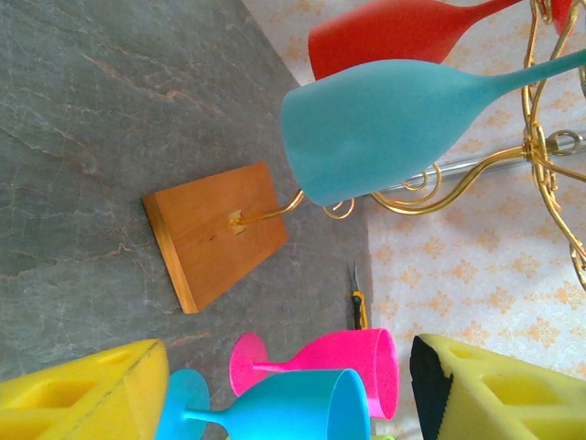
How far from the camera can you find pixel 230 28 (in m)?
0.529

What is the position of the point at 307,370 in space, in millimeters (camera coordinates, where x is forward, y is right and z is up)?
(278, 14, -116)

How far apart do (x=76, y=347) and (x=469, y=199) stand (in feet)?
2.959

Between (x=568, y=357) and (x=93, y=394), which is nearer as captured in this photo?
(x=93, y=394)

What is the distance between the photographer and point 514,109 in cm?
76.3

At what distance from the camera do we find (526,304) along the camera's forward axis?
0.757 m

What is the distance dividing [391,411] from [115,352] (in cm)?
34.3

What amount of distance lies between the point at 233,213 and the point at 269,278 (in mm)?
127

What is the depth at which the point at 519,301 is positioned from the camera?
30.14 inches

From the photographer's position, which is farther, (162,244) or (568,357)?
(568,357)

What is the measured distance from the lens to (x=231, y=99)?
1.630 ft

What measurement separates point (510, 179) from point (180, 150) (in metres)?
0.819

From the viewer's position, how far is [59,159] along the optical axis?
27.2cm

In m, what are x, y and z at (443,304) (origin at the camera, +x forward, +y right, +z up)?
(0.838, 0.362, -0.196)

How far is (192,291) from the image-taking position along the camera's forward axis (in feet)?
1.123

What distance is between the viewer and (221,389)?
38.0 cm

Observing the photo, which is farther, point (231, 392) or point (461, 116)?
point (231, 392)
